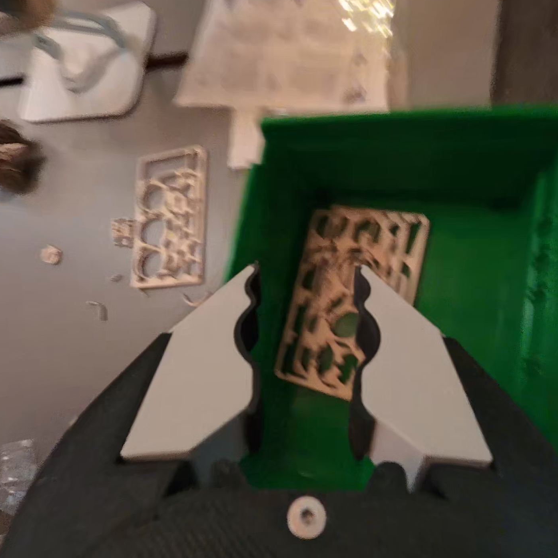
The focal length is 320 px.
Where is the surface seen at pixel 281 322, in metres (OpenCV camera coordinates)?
(0.004, 0.042, 0.308)

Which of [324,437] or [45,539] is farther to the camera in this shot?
[324,437]

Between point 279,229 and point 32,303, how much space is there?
0.38 meters

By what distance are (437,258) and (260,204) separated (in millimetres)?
160

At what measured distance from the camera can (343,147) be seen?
0.25 metres

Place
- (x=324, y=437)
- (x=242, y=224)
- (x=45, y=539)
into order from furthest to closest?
1. (x=324, y=437)
2. (x=242, y=224)
3. (x=45, y=539)

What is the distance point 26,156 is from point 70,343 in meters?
0.31

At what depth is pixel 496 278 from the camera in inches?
9.91

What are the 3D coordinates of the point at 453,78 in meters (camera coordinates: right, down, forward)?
(0.169, -0.191, 0.303)

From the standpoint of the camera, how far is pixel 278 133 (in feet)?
0.83

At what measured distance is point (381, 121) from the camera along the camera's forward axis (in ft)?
0.71

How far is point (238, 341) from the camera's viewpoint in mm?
92

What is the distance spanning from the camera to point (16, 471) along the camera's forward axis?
0.41m

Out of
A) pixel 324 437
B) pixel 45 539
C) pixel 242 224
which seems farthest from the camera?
pixel 324 437

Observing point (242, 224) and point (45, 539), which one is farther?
point (242, 224)

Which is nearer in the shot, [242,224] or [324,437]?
[242,224]

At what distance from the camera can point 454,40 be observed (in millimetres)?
311

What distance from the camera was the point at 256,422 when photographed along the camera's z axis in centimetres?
7.3

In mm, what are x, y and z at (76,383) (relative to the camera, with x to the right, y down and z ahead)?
(-238, 125, 403)

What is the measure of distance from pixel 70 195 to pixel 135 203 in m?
0.12

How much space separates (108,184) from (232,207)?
0.640ft

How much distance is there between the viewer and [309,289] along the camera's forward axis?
311 mm

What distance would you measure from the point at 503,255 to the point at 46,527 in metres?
0.31
